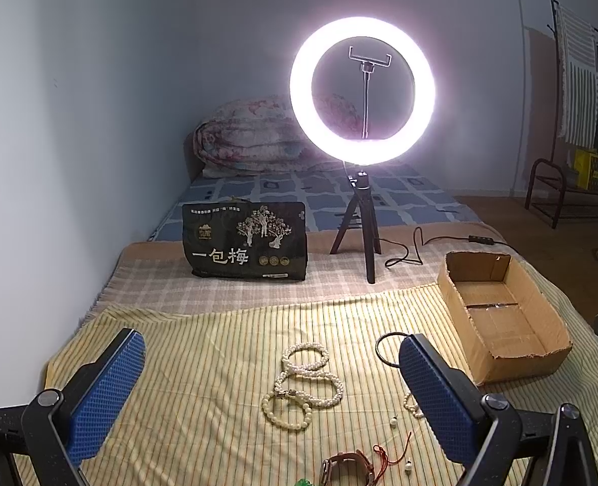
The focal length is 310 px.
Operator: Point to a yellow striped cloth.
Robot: x=193, y=457
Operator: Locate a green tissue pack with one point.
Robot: I don't see the green tissue pack anywhere in the frame.
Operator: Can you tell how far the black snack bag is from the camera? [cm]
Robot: 57.0 centimetres
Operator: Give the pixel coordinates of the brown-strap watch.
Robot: x=349, y=477
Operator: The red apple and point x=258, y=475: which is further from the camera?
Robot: I don't see any red apple in this image.
